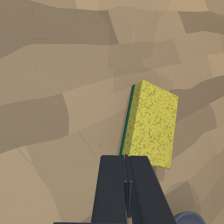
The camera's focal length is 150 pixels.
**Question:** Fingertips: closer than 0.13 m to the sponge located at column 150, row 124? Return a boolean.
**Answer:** True

